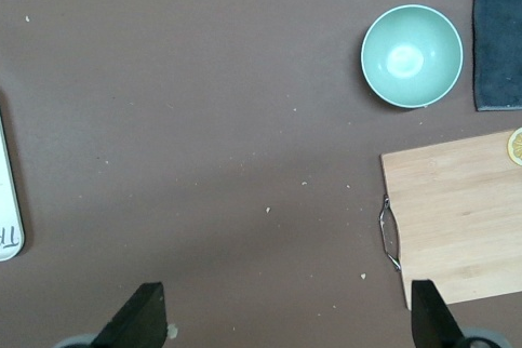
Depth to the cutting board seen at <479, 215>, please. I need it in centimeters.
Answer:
59.9 centimeters
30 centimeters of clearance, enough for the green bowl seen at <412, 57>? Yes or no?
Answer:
yes
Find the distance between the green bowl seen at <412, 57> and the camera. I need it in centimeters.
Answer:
58.3 centimeters
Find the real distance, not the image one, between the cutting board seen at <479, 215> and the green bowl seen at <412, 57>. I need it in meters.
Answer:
0.245 meters
